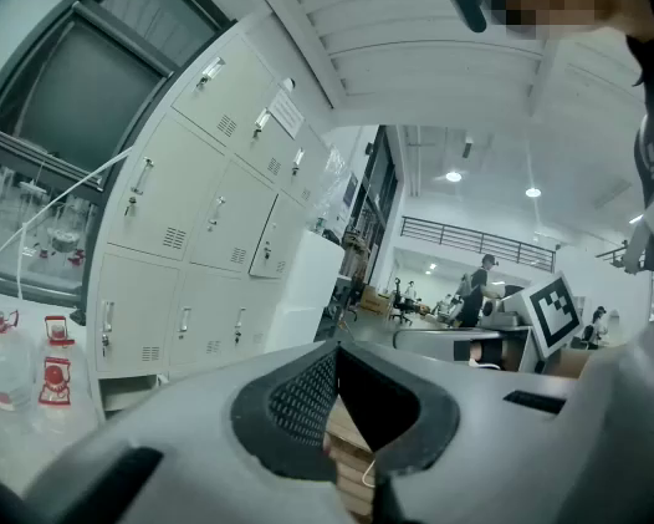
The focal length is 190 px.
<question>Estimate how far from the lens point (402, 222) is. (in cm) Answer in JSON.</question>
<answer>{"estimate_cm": 587.9}</answer>
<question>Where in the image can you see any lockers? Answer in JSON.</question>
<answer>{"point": [207, 232]}</answer>
